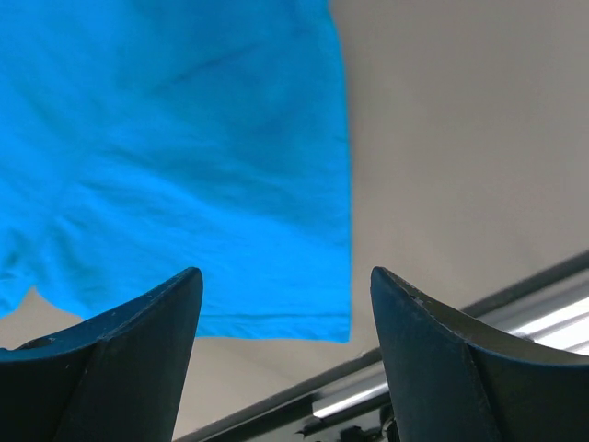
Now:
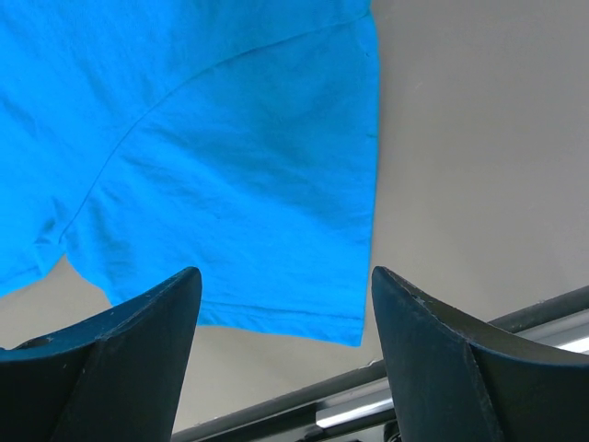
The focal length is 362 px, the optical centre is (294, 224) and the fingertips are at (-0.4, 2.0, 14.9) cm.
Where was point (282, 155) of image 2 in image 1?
[251, 166]
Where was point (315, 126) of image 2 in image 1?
[282, 135]
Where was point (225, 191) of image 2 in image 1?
[195, 206]
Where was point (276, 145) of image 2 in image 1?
[244, 157]
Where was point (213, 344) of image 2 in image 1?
[203, 353]
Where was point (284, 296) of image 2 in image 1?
[269, 302]
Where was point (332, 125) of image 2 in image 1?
[301, 132]
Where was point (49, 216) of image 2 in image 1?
[11, 250]
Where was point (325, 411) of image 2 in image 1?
[321, 401]
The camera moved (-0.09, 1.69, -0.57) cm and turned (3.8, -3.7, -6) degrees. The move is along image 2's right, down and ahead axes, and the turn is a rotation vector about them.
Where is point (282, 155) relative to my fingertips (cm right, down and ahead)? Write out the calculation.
Same point in image 1: (251, 166)
Lens distortion: small
Corrected for the turn = (251, 166) rotated by (-3.8, 3.7, 6) degrees = (280, 188)
Shift in y = 188 - 155 = 33 px
Pixels from centre = 188 - 224 = -36 px
Depth = (focal length * move down - pixels from centre * move ahead) / shift = (362 * 1.69 - (-36) * (-0.57)) / 33 = (611.78 - 20.52) / 33 = 591.26 / 33 = 17.9 cm
Right of the camera = (x - centre x) * depth / focal length = (282 - 294) * 17.9 / 362 = -0.6 cm
Down from the camera = (y - centre y) * depth / focal length = (155 - 224) * 17.9 / 362 = -3.4 cm
From the fingertips = (right, down, depth) - fingertips = (-0.6, -3.4, 17.9) - (-0.4, 2.0, 14.9) = (-0.2, -5.4, 3.0) cm
Is that point where the fingertips would close? no
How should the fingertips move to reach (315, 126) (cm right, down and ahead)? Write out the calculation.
Same point in image 1: (282, 135)
Lens distortion: small
Corrected for the turn = (282, 135) rotated by (-3.8, 3.7, 6) degrees = (313, 160)
Shift in y = 160 - 126 = 34 px
Pixels from centre = 160 - 224 = -64 px
Depth = (focal length * move down - pixels from centre * move ahead) / shift = (362 * 1.69 - (-64) * (-0.57)) / 34 = (611.78 - 36.48) / 34 = 575.3 / 34 = 16.9 cm
Right of the camera = (x - centre x) * depth / focal length = (315 - 294) * 16.9 / 362 = 1.0 cm
Down from the camera = (y - centre y) * depth / focal length = (126 - 224) * 16.9 / 362 = -4.6 cm
From the fingertips = (right, down, depth) - fingertips = (1.0, -4.6, 16.9) - (-0.4, 2.0, 14.9) = (1.4, -6.6, 2.0) cm
Is that point where the fingertips would close? no
